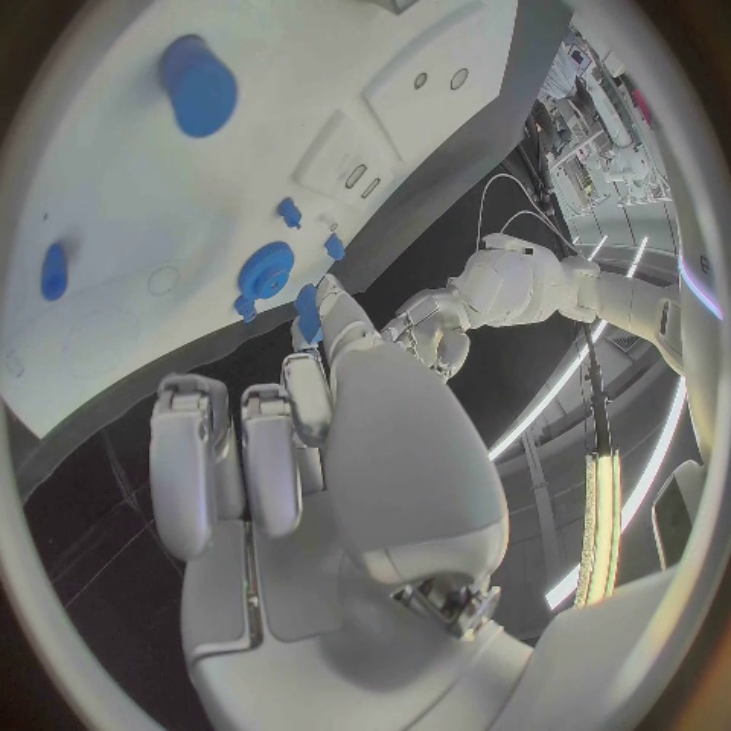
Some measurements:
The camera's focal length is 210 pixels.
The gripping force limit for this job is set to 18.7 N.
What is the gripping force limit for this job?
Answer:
The gripping force limit is 18.7 N.
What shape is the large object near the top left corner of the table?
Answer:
It is shaped like a cylinder.
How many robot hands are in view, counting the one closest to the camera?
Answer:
Two hands
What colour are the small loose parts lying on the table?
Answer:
The small parts on the table are blue.
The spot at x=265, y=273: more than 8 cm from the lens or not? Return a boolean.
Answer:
True
